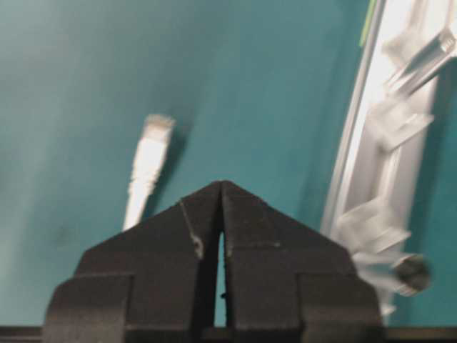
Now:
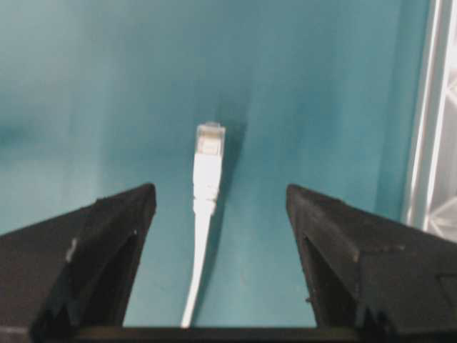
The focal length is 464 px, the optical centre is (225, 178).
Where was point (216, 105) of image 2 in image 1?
[169, 102]
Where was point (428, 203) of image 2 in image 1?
[343, 202]
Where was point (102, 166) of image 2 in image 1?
[53, 140]
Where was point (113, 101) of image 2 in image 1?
[76, 84]
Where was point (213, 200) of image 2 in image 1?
[152, 181]
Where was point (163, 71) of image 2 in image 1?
[127, 65]
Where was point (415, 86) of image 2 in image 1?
[345, 113]
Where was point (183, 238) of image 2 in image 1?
[117, 218]
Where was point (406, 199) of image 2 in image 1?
[326, 206]
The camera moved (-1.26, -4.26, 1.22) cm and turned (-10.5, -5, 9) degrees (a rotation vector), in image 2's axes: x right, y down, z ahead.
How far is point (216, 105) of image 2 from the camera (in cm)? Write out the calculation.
Same point in image 1: (169, 102)
Lens distortion: small
Without the rotation = (169, 102) rotated by (10.5, 5, -9) degrees = (190, 19)
Disparity in y = 19 - 105 = -86 px
Pixels from centre = 19 - 178 = -159 px
Depth = (focal length · move down - pixels from centre · move ahead) / disparity = (464 · (-4.26) - (-159) · 1.22) / (-86) = (-1976.64 - (-193.98)) / (-86) = -1782.66 / (-86) = 20.7 cm
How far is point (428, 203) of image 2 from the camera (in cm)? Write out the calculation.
Same point in image 1: (343, 202)
Lens distortion: small
Without the rotation = (343, 202) rotated by (10.5, 5, -9) degrees = (384, 94)
Disparity in y = 94 - 203 = -109 px
Pixels from centre = 94 - 178 = -84 px
Depth = (focal length · move down - pixels from centre · move ahead) / disparity = (464 · (-4.26) - (-84) · 1.22) / (-109) = (-1976.64 - (-102.48)) / (-109) = -1874.16 / (-109) = 17.2 cm
